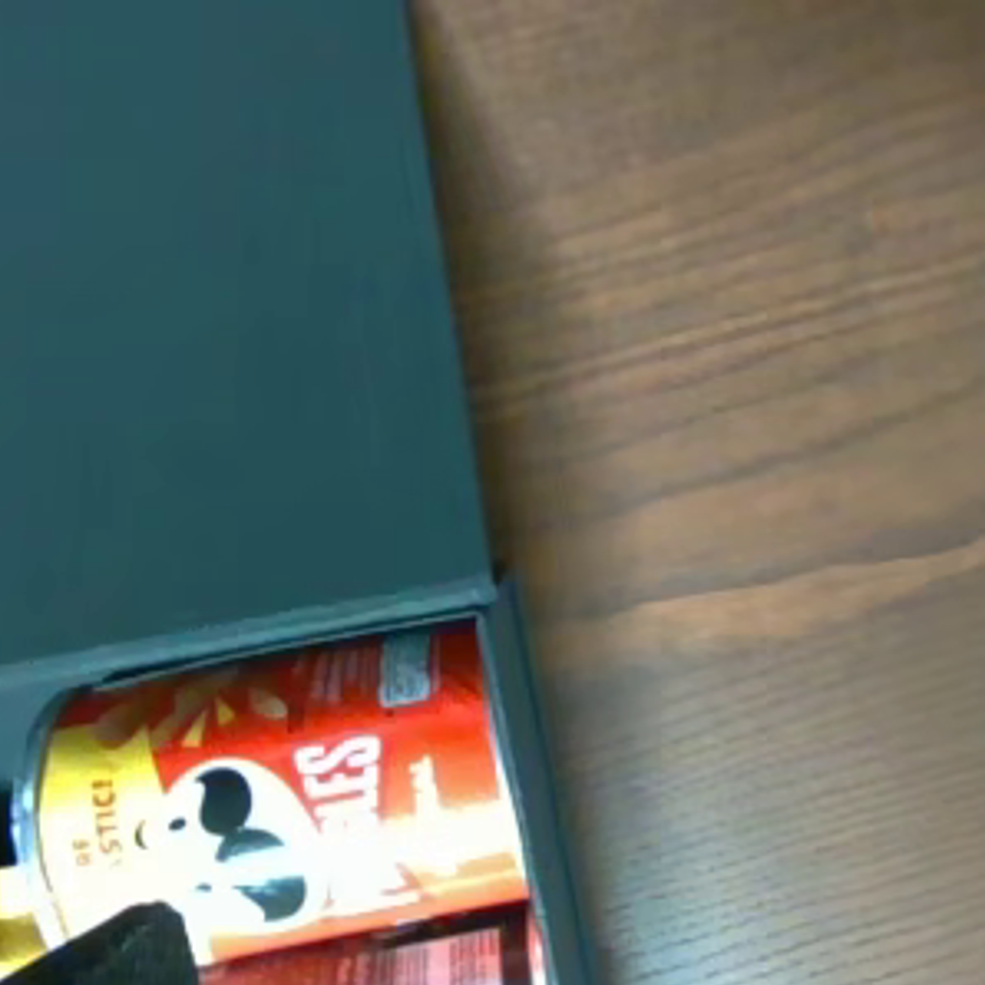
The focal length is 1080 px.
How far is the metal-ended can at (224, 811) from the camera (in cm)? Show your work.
Real span ~ 10.0 cm
Edge pixels: (17, 850), (498, 761)
Span in pixels = sqrt((498 - 17)**2 + (850 - 761)**2) = 489 px
Distance = focal length * real span / span in pixels = 1080 * 10.0 / 489 = 22.1 cm
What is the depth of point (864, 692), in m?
0.300
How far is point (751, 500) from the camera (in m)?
0.291
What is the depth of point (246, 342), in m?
0.225
